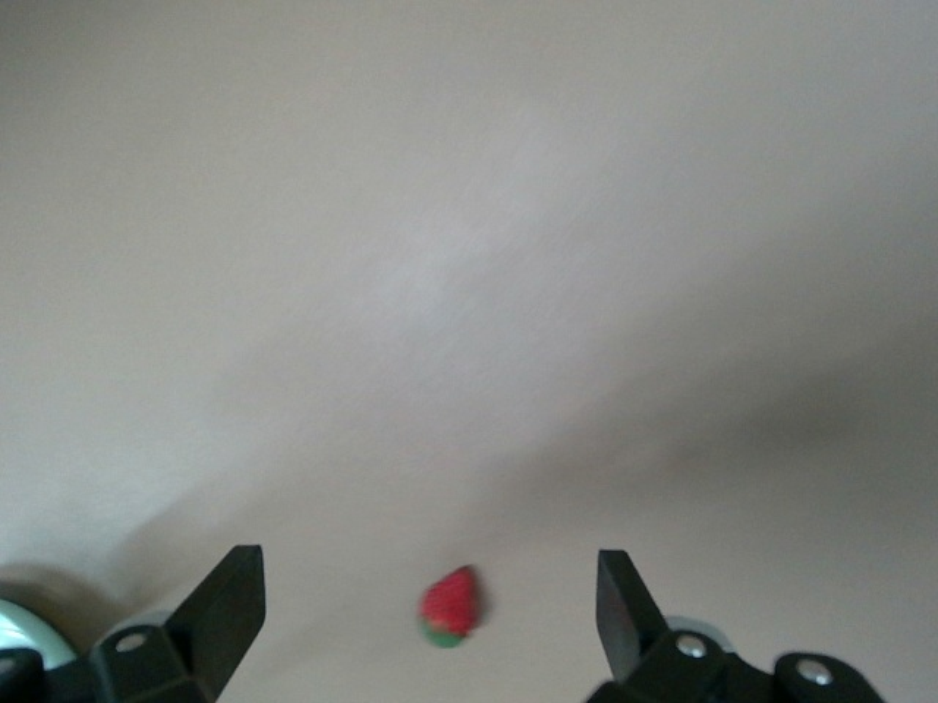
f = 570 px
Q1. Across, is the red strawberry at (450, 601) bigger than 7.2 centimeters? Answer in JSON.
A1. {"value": false}

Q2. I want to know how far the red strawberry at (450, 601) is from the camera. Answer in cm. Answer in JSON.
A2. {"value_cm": 31.1}

